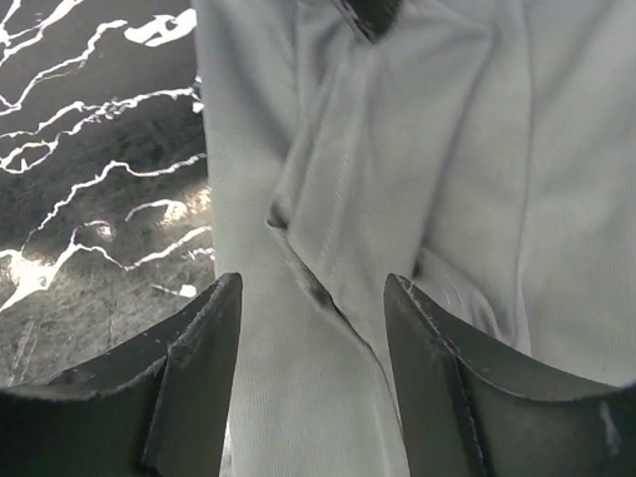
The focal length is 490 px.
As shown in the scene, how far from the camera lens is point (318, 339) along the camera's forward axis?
8.48 inches

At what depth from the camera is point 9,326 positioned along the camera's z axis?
0.708 feet

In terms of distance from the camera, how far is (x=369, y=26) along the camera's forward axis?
0.606 feet

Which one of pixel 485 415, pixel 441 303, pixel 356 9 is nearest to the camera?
pixel 485 415

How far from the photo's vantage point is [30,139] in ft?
0.727

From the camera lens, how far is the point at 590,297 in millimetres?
217

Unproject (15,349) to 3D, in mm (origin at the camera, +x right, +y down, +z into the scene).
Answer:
(-133, 49, 215)

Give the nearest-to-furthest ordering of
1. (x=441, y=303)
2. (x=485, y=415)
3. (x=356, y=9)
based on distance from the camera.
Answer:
1. (x=485, y=415)
2. (x=356, y=9)
3. (x=441, y=303)

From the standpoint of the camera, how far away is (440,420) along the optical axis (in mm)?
86

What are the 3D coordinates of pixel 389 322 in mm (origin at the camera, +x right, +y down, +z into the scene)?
(21, 24, 142)

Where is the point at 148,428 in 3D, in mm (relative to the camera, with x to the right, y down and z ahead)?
(-24, 27, 70)

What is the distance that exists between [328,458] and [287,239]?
0.095 meters

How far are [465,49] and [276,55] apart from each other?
0.290ft

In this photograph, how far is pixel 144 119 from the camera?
0.222 meters

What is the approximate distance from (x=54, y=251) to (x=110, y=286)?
3.0 cm

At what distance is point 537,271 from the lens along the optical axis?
218mm

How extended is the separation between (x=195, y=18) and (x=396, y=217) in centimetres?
13.2

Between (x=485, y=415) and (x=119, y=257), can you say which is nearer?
(x=485, y=415)

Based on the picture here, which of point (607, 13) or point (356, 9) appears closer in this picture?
point (356, 9)

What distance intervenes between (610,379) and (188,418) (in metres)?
0.199

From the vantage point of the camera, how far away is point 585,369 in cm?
21.5

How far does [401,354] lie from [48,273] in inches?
6.69
